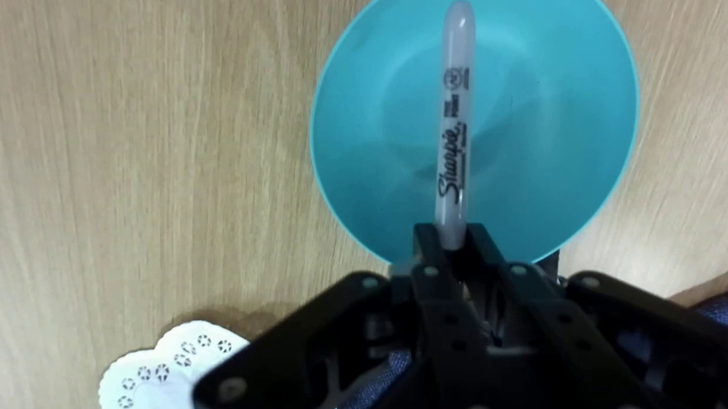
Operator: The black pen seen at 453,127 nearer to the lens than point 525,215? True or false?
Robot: True.
